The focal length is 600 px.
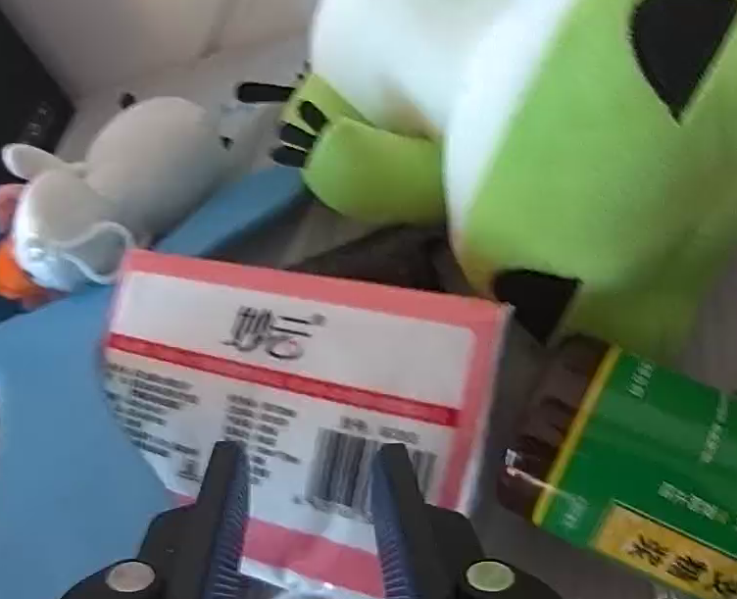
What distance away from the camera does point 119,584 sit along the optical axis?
71 millimetres

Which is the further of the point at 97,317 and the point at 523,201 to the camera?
the point at 97,317

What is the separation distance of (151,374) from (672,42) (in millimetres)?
164

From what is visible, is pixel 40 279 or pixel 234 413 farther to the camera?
pixel 40 279

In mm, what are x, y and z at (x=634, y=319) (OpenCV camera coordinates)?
(75, 5, 158)

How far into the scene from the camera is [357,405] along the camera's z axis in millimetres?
148

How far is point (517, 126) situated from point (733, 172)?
0.06m

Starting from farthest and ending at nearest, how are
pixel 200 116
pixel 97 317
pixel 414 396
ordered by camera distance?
pixel 200 116 → pixel 97 317 → pixel 414 396

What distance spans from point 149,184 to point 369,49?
0.352 ft

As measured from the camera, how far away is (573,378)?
134mm

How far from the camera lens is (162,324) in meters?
0.17

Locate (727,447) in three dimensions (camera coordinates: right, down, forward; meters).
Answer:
(0.080, 0.032, 0.113)

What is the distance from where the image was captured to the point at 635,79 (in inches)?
4.93

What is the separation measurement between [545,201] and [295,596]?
0.12 metres

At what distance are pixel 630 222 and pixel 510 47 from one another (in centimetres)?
5.4

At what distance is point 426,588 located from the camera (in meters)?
0.08

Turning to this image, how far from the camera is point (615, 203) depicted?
0.14 meters

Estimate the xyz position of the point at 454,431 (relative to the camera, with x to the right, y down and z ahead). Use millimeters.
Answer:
(21, 32, 142)

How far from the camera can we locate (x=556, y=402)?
0.13 meters

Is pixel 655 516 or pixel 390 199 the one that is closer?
pixel 655 516

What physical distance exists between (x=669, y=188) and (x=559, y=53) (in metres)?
0.04

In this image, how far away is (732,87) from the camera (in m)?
0.12

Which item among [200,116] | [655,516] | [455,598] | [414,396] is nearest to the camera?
[455,598]
